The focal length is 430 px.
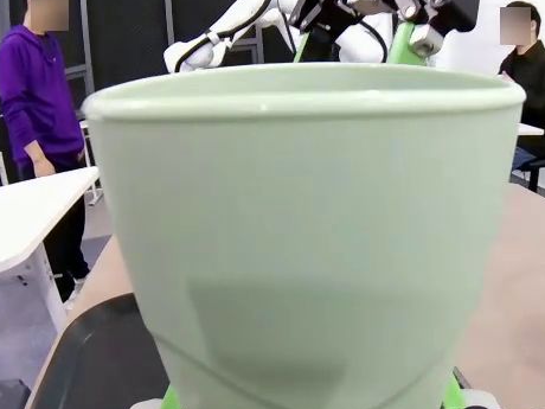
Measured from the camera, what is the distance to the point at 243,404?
0.07m

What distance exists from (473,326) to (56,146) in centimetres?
182.9

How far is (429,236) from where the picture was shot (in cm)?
5.9

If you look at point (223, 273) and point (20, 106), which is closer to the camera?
point (223, 273)

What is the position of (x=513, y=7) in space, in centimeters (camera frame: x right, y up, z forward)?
(127.0, 110.5, 190.1)

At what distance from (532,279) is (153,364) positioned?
329 millimetres

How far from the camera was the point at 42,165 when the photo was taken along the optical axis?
1.54m

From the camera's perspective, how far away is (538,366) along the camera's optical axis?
231mm

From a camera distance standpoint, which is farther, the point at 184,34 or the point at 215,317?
the point at 184,34

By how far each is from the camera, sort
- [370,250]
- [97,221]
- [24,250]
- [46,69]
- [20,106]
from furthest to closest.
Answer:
[97,221], [46,69], [20,106], [24,250], [370,250]

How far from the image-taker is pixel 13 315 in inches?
82.55

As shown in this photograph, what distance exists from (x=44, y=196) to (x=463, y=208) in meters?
0.94

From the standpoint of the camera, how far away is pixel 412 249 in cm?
5.9

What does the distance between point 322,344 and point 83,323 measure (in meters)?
0.32

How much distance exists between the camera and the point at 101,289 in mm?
410

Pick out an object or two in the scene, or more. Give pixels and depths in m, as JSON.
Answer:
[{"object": "tumbler", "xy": [307, 259], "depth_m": 0.058}]

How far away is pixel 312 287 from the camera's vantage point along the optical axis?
0.06 meters

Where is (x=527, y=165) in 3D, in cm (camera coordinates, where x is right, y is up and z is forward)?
(141.6, 24.6, 209.8)
